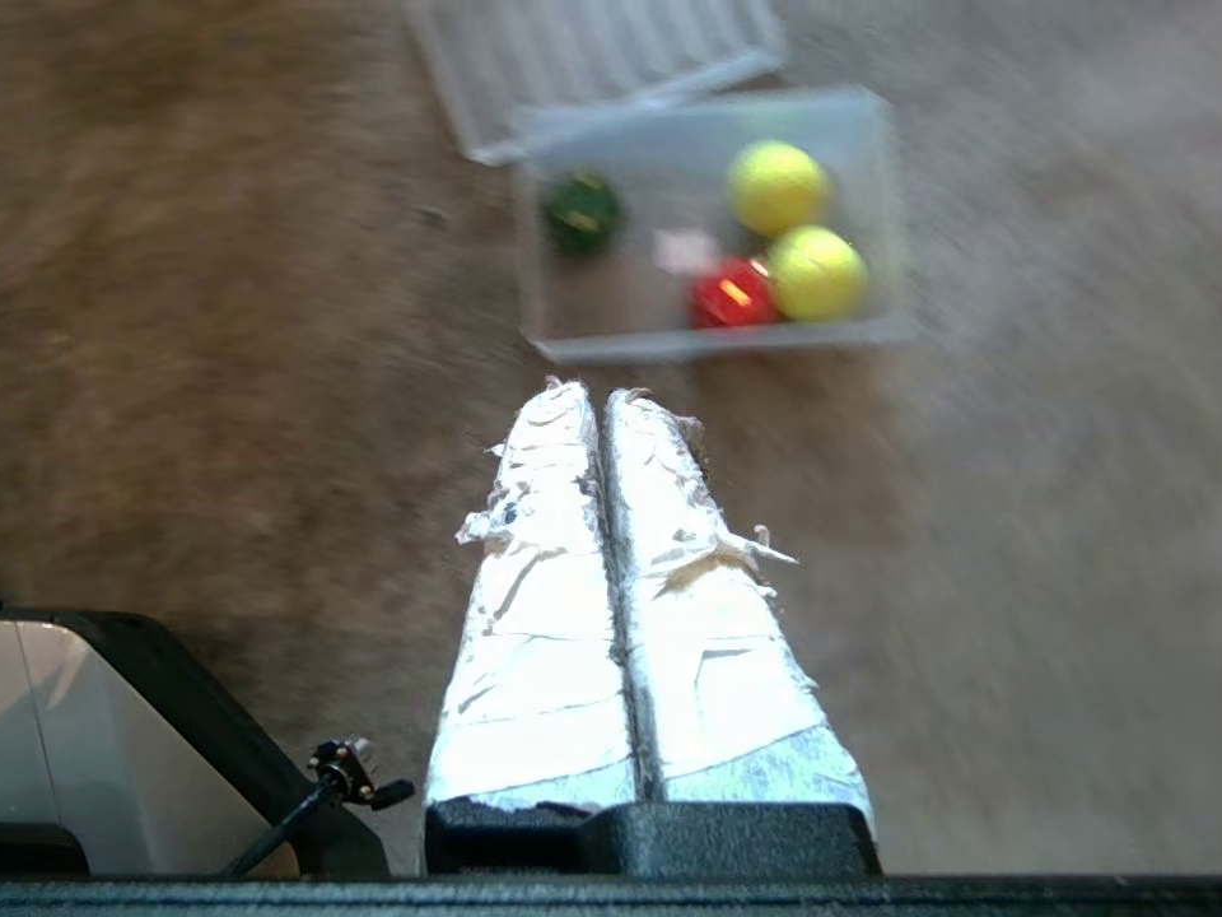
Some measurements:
Prompt: how wide the tennis ball located at <774, 180> is, in cm? Number only.
Response: 6.7

Prompt: camera to the tennis ball located at <774, 180> distance pls
In cm, please. Number only.
Response: 59.9

